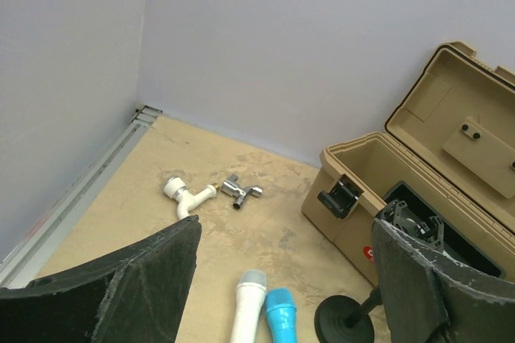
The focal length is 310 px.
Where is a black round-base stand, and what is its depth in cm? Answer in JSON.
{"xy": [343, 321], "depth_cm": 51.4}
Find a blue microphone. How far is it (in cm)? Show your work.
Position in the image: (280, 305)
Endpoints: (266, 315), (295, 315)
Size in pixels = 295 − 266 = 29 px
Real size ≈ 4.4 cm
Depth = focal length × real size ÷ size in pixels = 310 × 4.4 ÷ 29 = 47.0 cm
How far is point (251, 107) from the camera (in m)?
0.763
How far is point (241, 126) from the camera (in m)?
0.797
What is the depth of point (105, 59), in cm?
54.7
